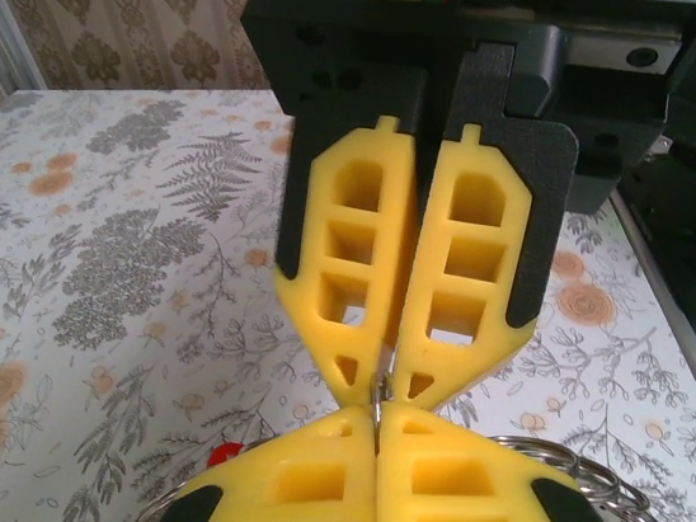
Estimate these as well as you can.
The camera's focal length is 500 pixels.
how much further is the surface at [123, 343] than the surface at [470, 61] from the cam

24.8 centimeters

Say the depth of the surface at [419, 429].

8.0 centimeters

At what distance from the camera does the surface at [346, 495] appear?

6.3 centimeters

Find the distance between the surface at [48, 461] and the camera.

28.5 centimeters

